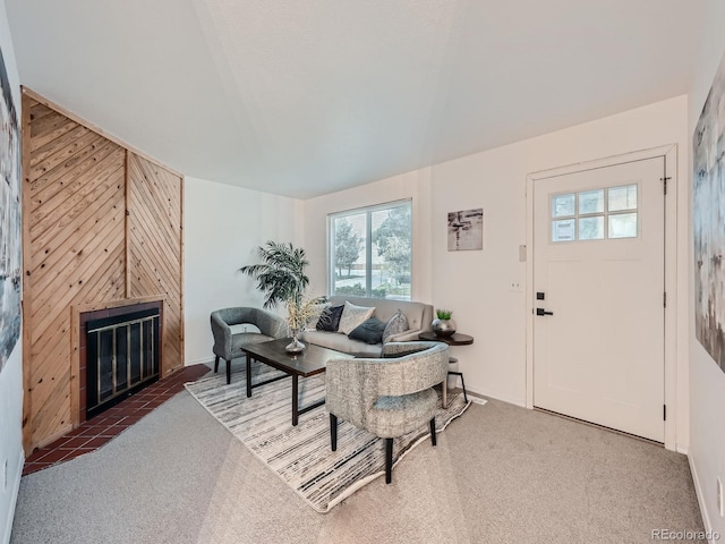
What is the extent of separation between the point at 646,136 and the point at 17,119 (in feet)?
14.0

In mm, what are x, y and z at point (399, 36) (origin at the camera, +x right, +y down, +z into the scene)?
(192, -1228, 1646)

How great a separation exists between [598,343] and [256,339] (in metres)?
3.49

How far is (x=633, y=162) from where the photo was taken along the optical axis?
2.44 meters

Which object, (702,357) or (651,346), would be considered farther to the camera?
(651,346)

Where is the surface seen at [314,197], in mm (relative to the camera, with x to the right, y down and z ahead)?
(-831, -1280, 5438)

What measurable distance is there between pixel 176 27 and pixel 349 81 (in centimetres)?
97

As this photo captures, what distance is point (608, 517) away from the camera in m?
1.68

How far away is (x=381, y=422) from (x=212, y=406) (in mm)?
1880

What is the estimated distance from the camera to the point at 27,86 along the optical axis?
2.16 m

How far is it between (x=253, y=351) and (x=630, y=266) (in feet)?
10.9

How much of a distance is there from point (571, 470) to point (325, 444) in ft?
5.44

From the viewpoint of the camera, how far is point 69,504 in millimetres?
1757

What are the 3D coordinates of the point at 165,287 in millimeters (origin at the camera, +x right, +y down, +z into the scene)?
(-2389, 186, 3830)

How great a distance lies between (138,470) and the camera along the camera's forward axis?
2047 millimetres

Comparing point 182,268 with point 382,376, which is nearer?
point 382,376

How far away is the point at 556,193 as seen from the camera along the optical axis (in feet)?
9.28

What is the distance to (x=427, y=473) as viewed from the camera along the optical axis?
202 cm

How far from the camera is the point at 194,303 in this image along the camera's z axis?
14.0ft

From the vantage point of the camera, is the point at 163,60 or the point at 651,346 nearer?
the point at 163,60

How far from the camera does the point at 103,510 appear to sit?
5.64 feet

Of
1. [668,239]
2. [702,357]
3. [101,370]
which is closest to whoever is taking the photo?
[702,357]

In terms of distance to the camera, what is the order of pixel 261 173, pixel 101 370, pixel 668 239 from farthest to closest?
pixel 261 173 → pixel 101 370 → pixel 668 239
